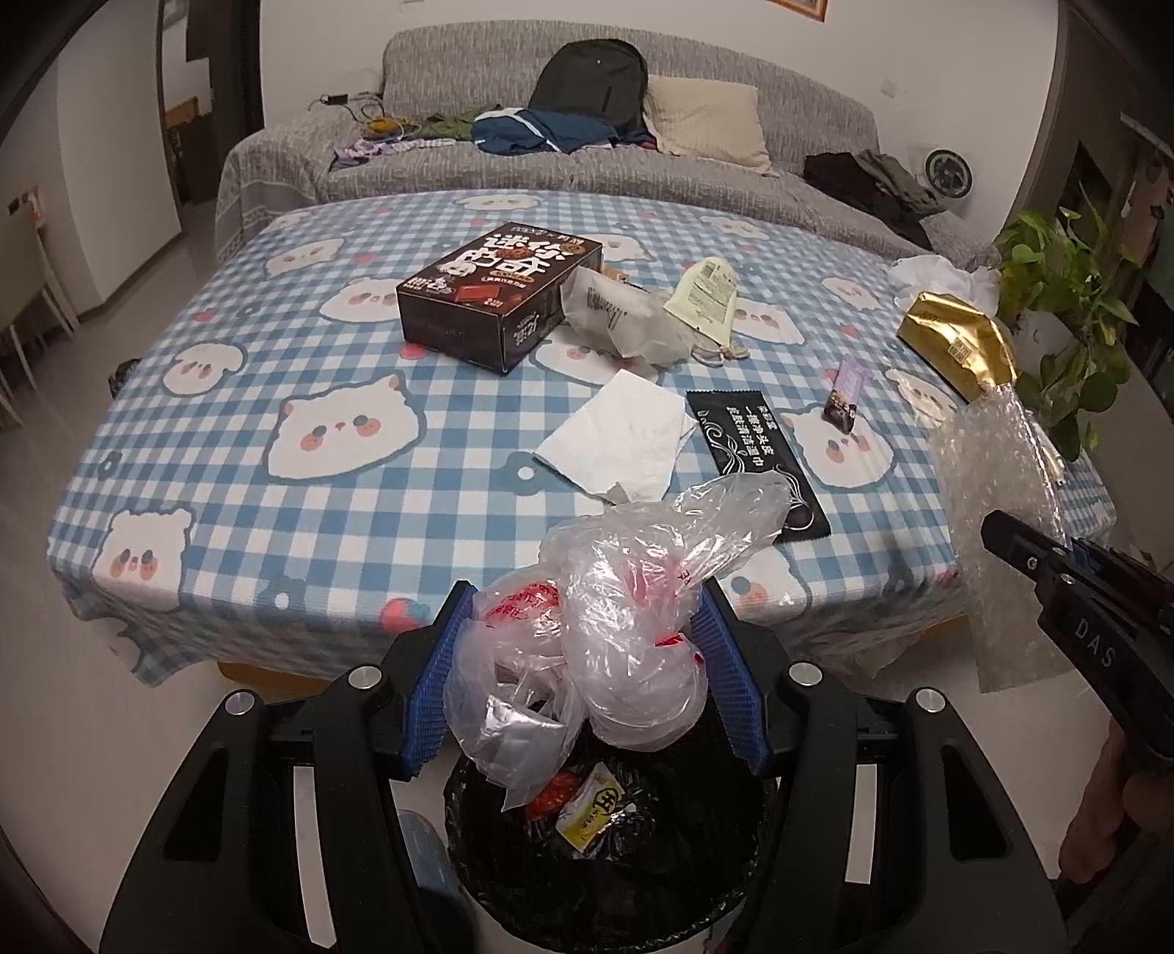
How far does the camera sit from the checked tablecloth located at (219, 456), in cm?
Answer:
22.4cm
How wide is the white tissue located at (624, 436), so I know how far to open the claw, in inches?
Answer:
2.6in
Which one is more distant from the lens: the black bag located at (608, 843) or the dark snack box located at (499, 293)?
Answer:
the black bag
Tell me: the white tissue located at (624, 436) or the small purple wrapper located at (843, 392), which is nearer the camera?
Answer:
the white tissue
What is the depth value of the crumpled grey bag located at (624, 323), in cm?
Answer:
28.2cm
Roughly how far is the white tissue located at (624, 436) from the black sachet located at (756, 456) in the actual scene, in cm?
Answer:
8.5cm
